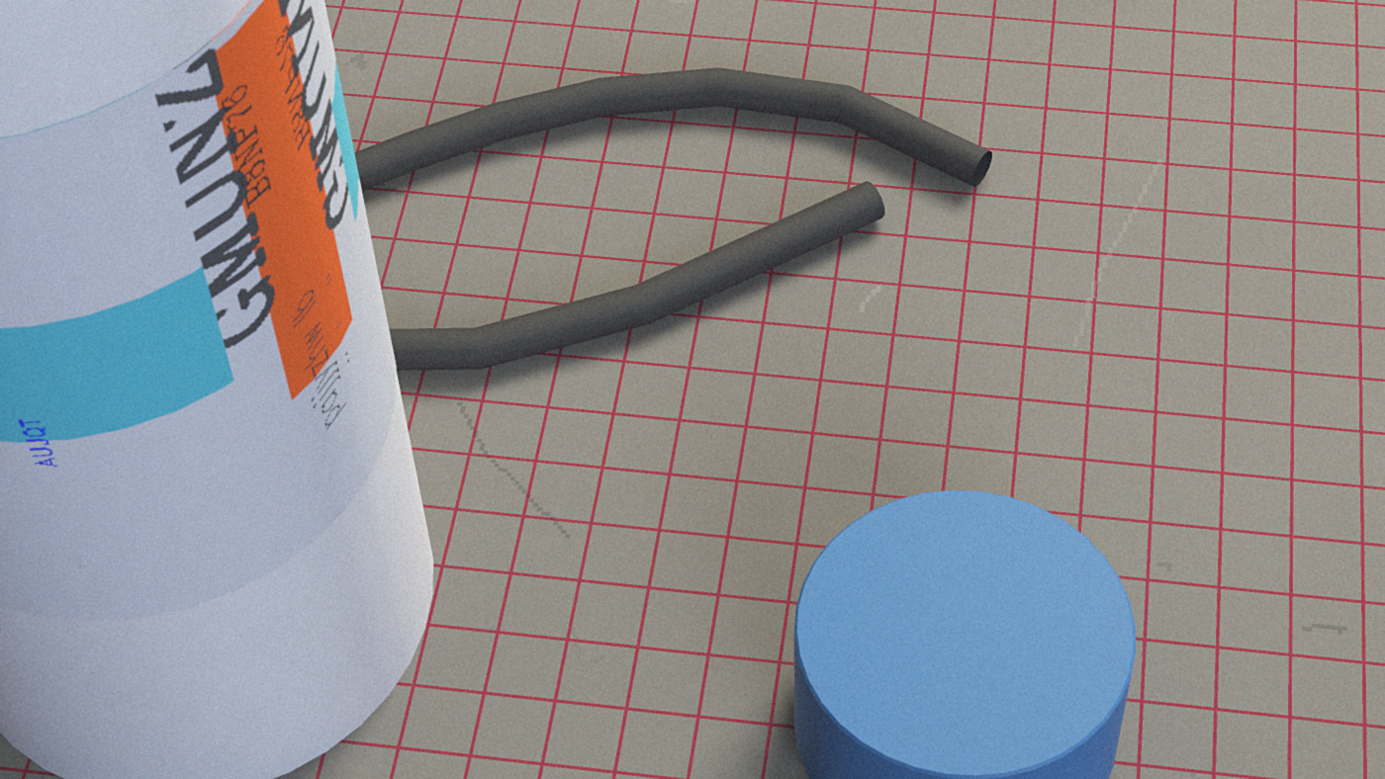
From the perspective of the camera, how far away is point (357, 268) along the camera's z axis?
27.7cm

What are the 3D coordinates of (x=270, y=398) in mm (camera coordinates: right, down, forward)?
(-43, 1, 268)

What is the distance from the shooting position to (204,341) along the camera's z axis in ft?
0.836

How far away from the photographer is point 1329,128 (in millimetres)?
376

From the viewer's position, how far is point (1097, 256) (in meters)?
0.363

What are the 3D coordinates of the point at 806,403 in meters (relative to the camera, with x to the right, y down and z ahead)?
(0.015, 0.002, 0.349)

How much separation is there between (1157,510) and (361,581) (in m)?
0.104

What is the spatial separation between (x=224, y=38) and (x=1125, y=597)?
0.421ft

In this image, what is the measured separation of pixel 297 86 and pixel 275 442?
0.140ft

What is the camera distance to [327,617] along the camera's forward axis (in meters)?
0.301

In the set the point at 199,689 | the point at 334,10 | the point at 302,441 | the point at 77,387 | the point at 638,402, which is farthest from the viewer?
the point at 334,10

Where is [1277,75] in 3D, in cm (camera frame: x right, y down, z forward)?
(8.5, -4.6, 38.3)

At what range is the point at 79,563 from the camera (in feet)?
0.902

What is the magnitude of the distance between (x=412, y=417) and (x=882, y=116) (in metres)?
0.080

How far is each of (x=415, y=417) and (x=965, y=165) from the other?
8.5 centimetres

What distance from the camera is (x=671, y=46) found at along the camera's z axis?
0.390m

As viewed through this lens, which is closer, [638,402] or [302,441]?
[302,441]

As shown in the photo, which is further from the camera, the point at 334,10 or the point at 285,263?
the point at 334,10

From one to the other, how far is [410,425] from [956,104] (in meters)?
0.094

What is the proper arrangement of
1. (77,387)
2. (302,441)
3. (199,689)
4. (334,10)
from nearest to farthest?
(77,387) → (302,441) → (199,689) → (334,10)

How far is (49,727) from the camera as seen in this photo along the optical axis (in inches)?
12.07

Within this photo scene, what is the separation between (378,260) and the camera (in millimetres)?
366
